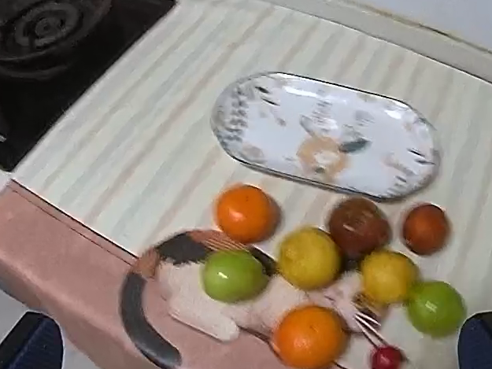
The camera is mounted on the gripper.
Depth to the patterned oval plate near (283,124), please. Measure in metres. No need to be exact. approx. 0.61 m
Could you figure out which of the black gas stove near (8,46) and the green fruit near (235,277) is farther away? the black gas stove
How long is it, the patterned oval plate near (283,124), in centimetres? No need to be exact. approx. 29 cm
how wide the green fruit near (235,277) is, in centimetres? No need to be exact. approx. 7 cm
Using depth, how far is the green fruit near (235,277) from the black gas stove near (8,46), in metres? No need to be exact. approx. 0.55 m
